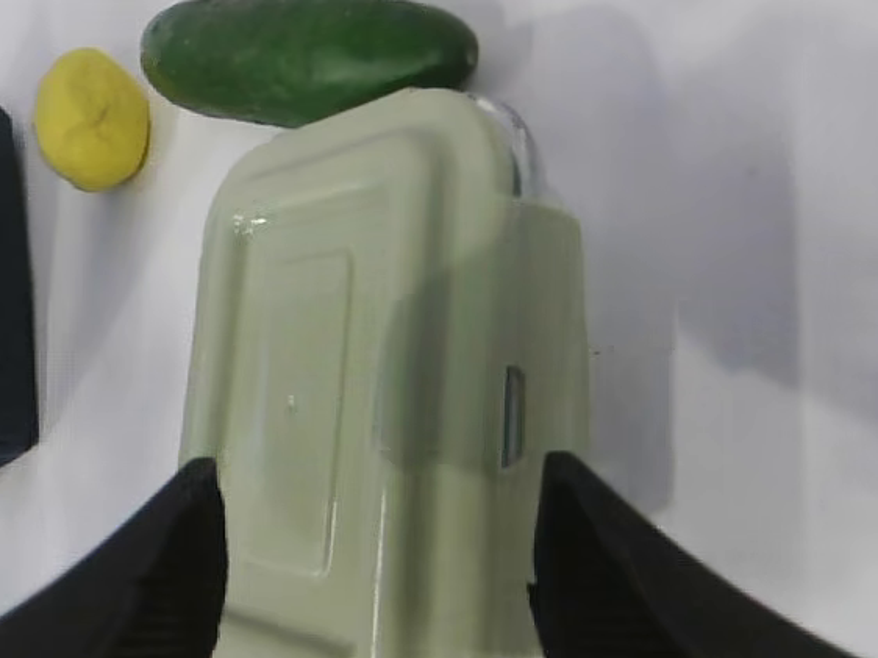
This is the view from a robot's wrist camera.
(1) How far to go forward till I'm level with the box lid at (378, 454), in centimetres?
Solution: Approx. 2.8 cm.
